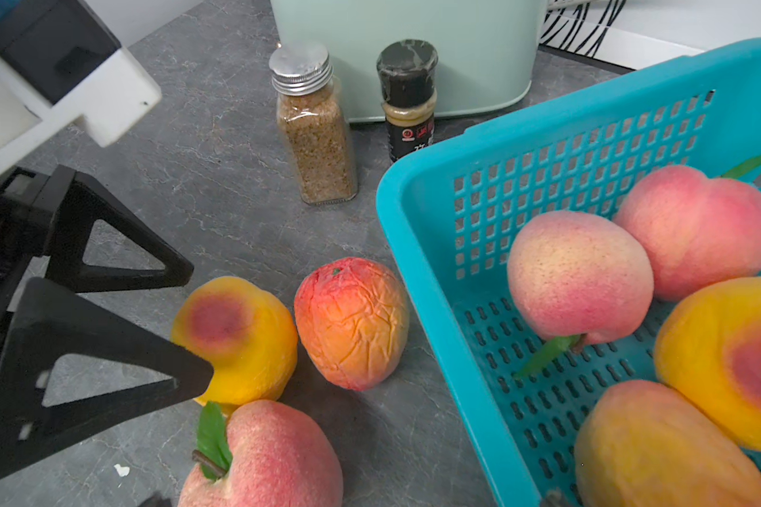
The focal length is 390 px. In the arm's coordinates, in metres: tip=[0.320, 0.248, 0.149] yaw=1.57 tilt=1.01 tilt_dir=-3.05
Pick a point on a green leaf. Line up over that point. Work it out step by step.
Green leaf: pixel (558, 344)
Going straight down, the gripper lands at: (393, 491)
Error right in the picture ≈ 0.096 m
Error up in the picture ≈ 0.065 m
Picture right, in the arm's axes = (cos(yaw), sin(yaw)) = (cos(1.57), sin(1.57)) = (0.001, 1.000)
Picture up, in the arm's axes = (-sin(yaw), cos(yaw)) = (-1.000, 0.001)
Move = error right × picture right + error up × picture up = 0.096 × (0.001, 1.000) + 0.065 × (-1.000, 0.001) = (-0.065, 0.096) m
New position = tip + move = (0.320, 0.248) + (-0.065, 0.096) = (0.255, 0.344) m
Distance to move = √((-0.065)² + 0.096²) = 0.116 m
Lined up before the move (within 0.02 m)? 0.116 ≥ 0.02, so no
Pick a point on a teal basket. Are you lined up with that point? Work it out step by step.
Teal basket: pixel (708, 109)
Going straight down, the gripper lands at: (393, 491)
Error right in the picture ≈ 0.205 m
Error up in the picture ≈ 0.189 m
Picture right, in the arm's axes = (cos(yaw), sin(yaw)) = (cos(1.57), sin(1.57)) = (0.001, 1.000)
Picture up, in the arm's axes = (-sin(yaw), cos(yaw)) = (-1.000, 0.001)
Move = error right × picture right + error up × picture up = 0.205 × (0.001, 1.000) + 0.189 × (-1.000, 0.001) = (-0.189, 0.205) m
New position = tip + move = (0.320, 0.248) + (-0.189, 0.205) = (0.131, 0.453) m
Distance to move = √((-0.189)² + 0.205²) = 0.279 m
Lined up (within 0.02 m)? 0.279 ≥ 0.02, so no
